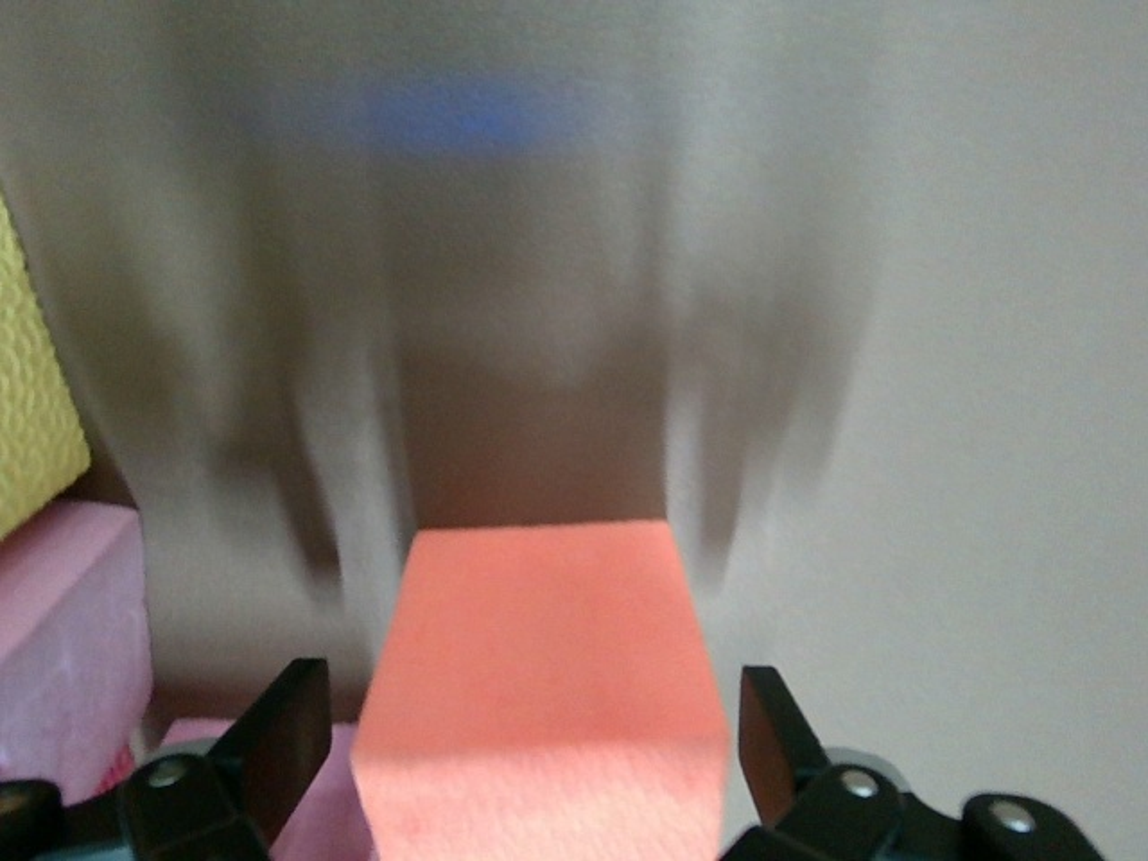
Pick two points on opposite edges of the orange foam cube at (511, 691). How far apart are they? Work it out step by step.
Actual span: about 5.8 cm
Edge pixels: (370, 691), (718, 691)
Span in the image = 718 - 370 = 348 px
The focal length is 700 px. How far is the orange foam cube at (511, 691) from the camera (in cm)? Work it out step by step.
Distance = focal length * actual span / span in the image = 700 * 5.8 / 348 = 11.7 cm
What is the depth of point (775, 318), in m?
0.140
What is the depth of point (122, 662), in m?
0.156
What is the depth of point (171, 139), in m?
0.119
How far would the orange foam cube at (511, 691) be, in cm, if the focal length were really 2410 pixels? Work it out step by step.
Distance = focal length * actual span / span in the image = 2410 * 5.8 / 348 = 40.2 cm
